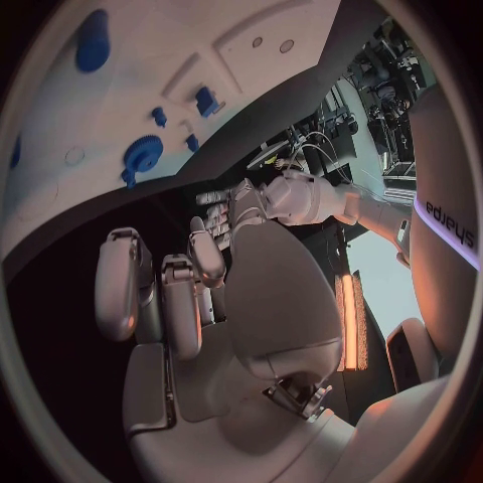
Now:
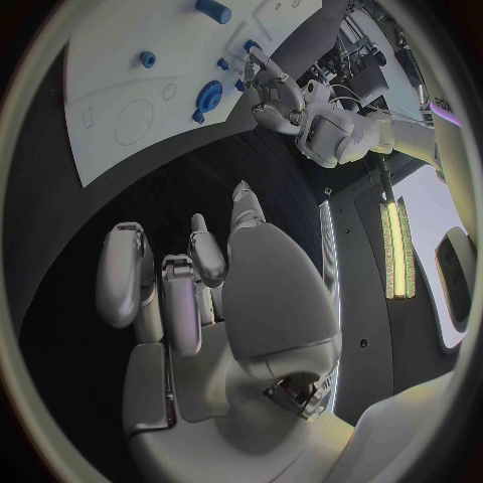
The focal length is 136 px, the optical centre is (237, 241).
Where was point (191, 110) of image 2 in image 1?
[117, 169]
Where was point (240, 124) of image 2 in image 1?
[198, 174]
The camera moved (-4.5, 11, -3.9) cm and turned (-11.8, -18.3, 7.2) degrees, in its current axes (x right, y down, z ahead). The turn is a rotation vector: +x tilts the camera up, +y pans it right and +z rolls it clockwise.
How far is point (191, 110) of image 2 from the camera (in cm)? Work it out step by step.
Match in image 1: (117, 169)
Lens distortion: too large to triangulate
Estimated depth ≈ 21.2 cm
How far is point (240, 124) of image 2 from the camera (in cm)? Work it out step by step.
Match in image 1: (198, 174)
Lens distortion: too large to triangulate
Estimated depth ≈ 51.5 cm
